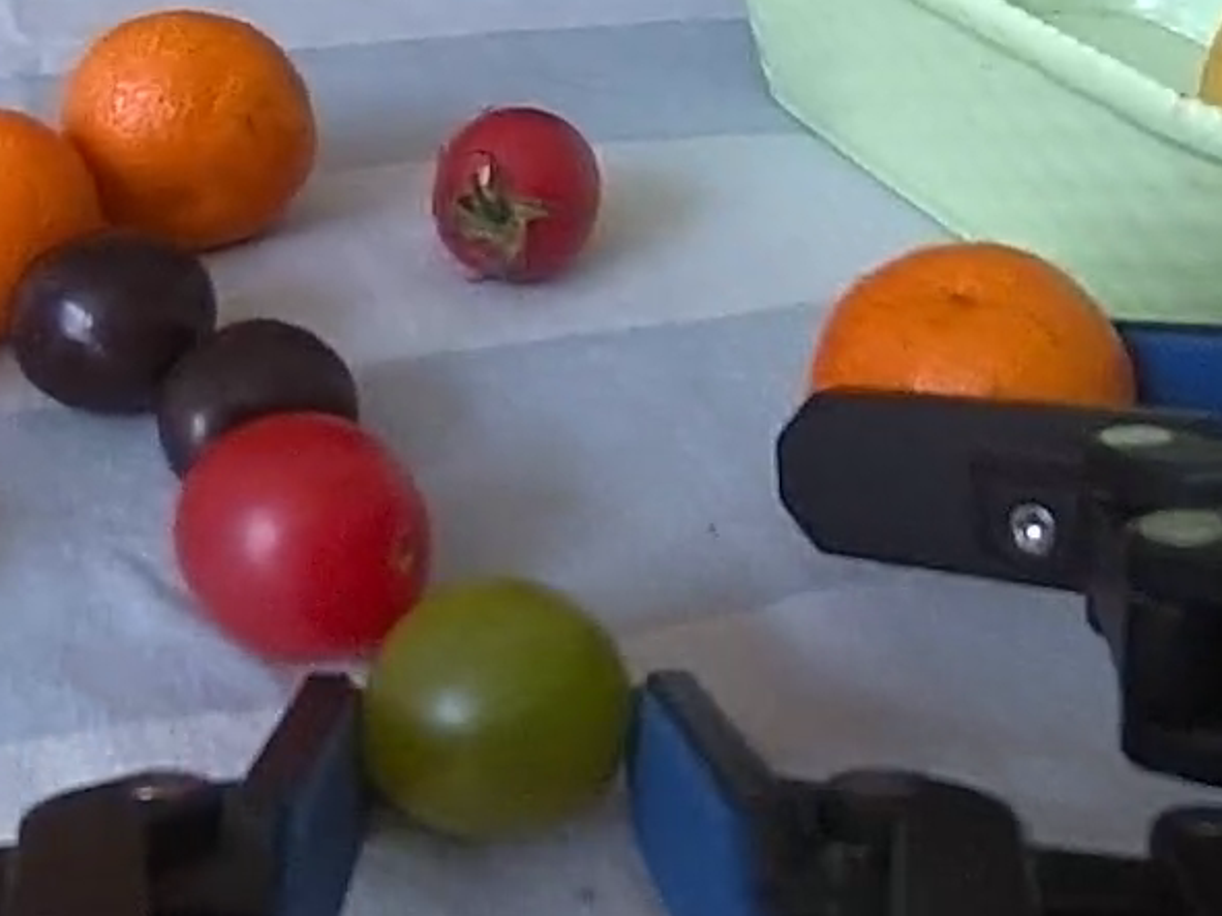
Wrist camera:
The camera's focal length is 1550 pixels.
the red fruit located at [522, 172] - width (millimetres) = 27
